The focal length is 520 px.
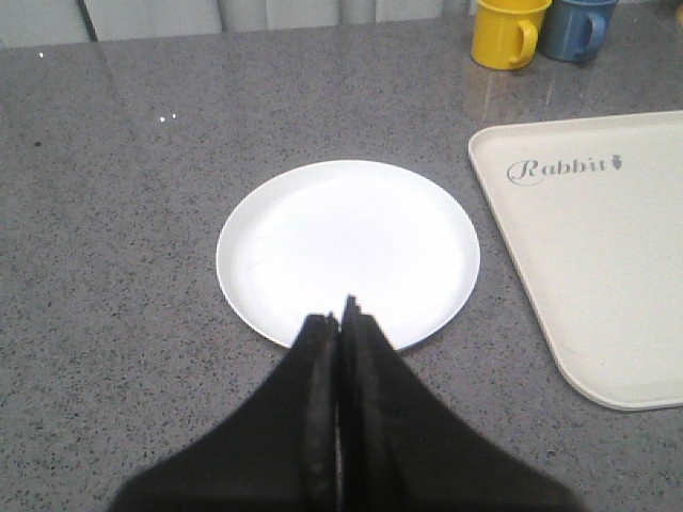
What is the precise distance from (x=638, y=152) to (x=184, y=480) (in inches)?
19.19

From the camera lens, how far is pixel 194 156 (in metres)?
0.479

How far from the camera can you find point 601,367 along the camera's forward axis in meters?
0.316

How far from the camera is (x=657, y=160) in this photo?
0.443 metres

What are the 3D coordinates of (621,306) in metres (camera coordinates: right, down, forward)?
(0.181, 0.048, 0.343)

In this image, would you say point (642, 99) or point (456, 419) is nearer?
point (456, 419)

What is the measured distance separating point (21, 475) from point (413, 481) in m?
0.308

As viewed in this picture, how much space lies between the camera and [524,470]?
66 mm

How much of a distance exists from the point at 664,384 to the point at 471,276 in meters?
0.125

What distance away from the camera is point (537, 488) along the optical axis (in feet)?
0.202

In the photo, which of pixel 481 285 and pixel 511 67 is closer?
pixel 481 285

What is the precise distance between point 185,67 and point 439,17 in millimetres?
317

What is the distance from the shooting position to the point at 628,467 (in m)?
0.278

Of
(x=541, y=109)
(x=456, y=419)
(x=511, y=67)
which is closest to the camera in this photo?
(x=456, y=419)

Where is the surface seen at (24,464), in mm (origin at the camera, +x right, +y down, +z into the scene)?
(-176, 128, 291)

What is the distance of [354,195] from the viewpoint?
0.434 metres

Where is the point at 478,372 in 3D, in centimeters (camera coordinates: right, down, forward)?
(8.3, 8.5, 32.0)

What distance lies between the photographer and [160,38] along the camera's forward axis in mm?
644

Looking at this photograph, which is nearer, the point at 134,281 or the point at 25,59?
the point at 134,281

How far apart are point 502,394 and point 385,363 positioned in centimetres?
24.2

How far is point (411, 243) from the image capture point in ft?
1.296

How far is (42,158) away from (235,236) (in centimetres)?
22.9

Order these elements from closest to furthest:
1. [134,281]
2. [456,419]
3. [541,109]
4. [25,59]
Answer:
[456,419] < [134,281] < [541,109] < [25,59]
